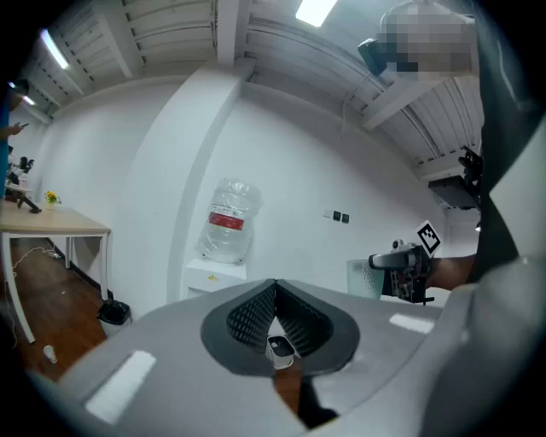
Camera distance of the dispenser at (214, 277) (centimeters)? ~54.5 centimeters
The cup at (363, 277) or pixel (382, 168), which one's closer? the cup at (363, 277)
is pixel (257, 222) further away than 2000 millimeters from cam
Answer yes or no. no
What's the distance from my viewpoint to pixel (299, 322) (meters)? ~0.072 meters
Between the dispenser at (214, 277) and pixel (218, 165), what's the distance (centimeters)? ~94.0 centimeters
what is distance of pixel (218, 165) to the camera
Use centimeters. ~105.9 centimeters
